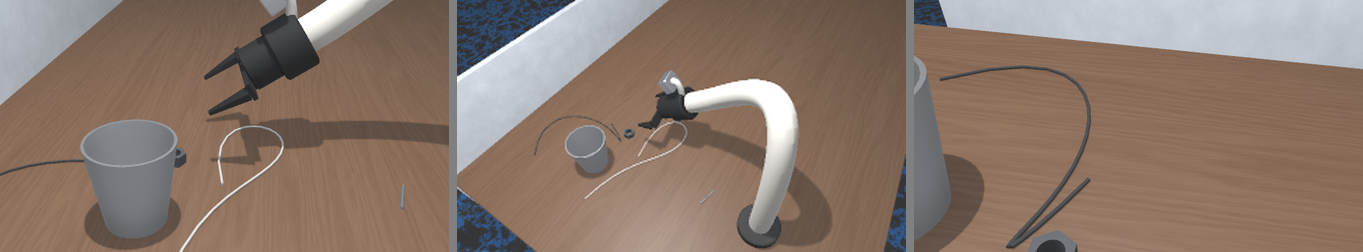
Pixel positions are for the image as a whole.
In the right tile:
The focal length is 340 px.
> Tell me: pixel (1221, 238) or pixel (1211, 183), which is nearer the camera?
pixel (1221, 238)
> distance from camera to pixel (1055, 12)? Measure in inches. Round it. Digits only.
22
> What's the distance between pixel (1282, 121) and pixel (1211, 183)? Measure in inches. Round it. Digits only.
4
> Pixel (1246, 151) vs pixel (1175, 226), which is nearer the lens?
pixel (1175, 226)
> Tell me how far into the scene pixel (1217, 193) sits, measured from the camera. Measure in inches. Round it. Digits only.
10
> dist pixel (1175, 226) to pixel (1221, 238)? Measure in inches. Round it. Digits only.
1
